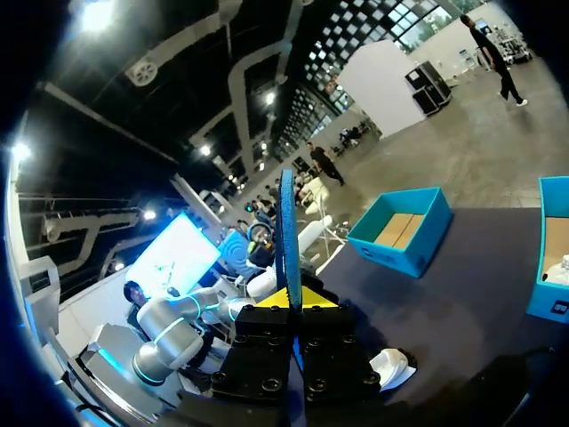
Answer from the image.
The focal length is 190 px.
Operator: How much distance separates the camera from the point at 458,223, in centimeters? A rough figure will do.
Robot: Approximately 50 cm
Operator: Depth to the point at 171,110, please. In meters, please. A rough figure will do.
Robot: Approximately 3.53 m
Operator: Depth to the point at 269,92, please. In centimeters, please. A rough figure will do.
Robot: Approximately 573 cm
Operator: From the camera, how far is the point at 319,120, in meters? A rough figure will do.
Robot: Approximately 6.77 m
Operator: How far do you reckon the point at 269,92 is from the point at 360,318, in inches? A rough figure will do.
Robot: Approximately 288 in
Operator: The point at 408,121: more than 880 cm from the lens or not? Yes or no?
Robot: No
